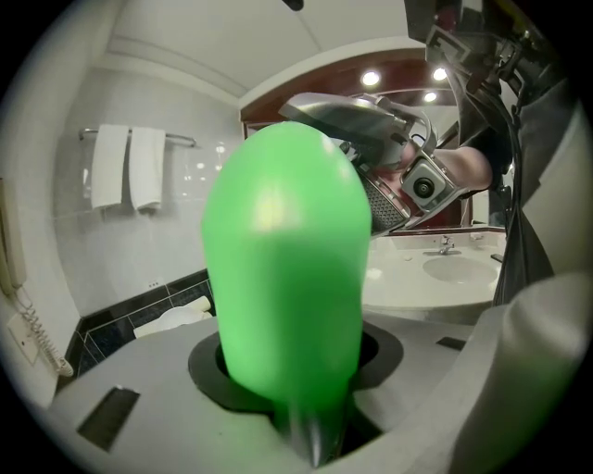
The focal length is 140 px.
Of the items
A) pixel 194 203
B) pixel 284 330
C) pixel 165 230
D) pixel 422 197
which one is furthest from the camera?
pixel 194 203

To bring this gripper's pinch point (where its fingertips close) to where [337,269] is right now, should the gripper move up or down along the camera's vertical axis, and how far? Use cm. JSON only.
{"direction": "up", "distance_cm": 4.0}

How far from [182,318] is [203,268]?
0.34 m

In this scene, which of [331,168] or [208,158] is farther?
[208,158]

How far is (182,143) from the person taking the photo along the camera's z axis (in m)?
0.59

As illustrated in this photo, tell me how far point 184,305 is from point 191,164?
0.79m

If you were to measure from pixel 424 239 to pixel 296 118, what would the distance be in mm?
1182

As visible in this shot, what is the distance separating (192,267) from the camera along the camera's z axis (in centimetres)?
65.5

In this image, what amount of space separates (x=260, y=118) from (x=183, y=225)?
1022 mm

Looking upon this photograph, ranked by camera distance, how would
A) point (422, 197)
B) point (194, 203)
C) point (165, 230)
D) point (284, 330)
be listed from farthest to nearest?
point (194, 203), point (165, 230), point (422, 197), point (284, 330)

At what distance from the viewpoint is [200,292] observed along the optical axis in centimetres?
67.6

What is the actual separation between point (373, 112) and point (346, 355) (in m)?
0.14

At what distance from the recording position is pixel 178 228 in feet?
1.98

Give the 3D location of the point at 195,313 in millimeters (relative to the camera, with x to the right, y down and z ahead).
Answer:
(-407, 333, 460)

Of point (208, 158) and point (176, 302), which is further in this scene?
point (208, 158)

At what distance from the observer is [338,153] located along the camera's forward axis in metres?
0.06

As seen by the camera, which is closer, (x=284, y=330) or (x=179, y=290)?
(x=284, y=330)

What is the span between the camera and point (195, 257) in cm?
67.3

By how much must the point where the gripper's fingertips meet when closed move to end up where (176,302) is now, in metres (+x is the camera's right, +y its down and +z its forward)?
(-0.616, 0.304, 0.439)

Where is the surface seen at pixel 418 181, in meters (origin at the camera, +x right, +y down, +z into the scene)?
(0.099, -0.041, 0.086)

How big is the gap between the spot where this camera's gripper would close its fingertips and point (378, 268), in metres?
0.74

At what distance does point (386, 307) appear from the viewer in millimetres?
408

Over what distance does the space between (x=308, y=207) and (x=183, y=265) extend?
835 mm

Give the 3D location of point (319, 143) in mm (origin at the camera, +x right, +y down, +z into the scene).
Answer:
(12, -42, 59)

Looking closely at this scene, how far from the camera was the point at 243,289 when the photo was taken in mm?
48

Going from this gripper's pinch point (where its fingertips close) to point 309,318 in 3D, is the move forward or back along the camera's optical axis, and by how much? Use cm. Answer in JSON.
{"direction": "back", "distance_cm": 6.3}

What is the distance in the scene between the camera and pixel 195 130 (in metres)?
0.64
